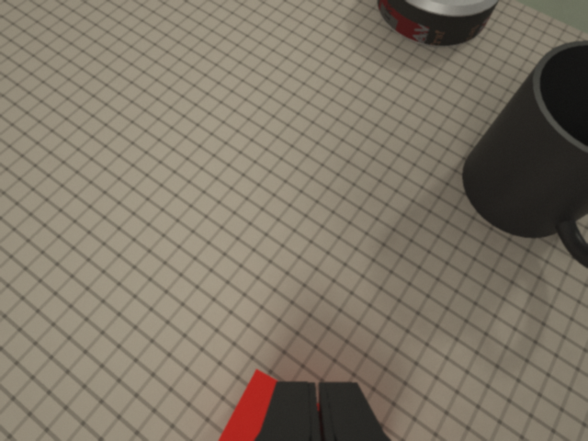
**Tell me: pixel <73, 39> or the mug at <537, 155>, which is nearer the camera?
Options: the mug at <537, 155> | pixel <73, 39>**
the mug at <537, 155>

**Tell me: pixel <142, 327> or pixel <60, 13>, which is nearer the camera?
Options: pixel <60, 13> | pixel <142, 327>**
pixel <142, 327>

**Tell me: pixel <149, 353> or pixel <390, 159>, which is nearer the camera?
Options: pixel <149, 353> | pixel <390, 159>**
pixel <149, 353>

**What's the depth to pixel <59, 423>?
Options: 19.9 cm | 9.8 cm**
19.9 cm

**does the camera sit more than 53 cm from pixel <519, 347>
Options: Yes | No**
No

